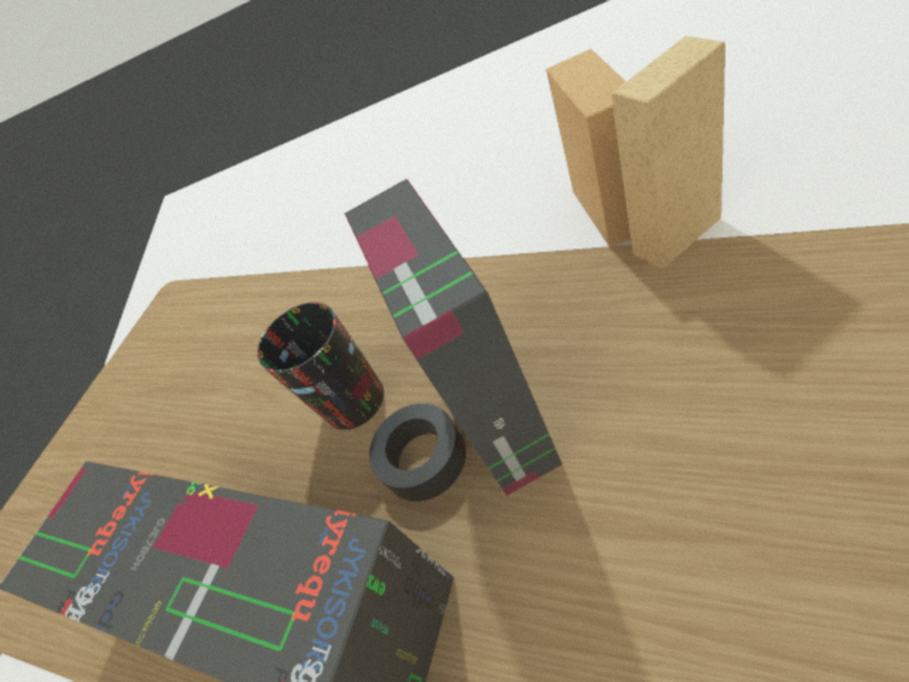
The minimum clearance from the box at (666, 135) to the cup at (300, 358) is 0.183 m.
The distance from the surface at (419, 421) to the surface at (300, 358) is 0.092 m.
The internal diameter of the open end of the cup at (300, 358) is 0.048 m.
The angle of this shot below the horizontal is 47 deg.
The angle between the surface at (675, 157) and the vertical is 0 deg.
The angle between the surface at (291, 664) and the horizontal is 0 deg.
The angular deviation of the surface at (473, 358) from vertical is 0 deg.
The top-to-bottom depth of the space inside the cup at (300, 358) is 0.067 m.
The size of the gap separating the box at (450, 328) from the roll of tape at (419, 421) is 0.007 m.
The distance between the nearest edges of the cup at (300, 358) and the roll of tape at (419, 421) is 0.024 m.
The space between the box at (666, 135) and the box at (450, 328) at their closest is 0.114 m.
